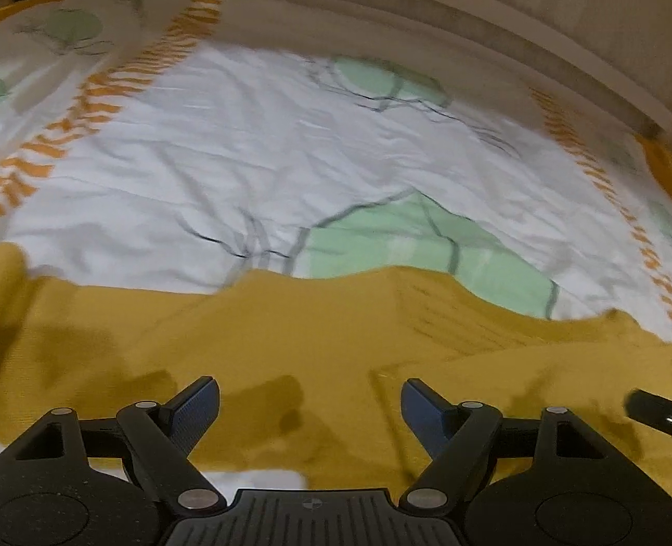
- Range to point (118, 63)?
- Approximately 48.5 cm
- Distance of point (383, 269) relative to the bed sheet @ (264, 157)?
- Approximately 18.1 cm
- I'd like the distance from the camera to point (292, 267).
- Approximately 29.5 cm
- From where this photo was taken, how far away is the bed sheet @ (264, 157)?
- Approximately 38.9 cm
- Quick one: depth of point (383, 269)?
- Approximately 31.1 cm
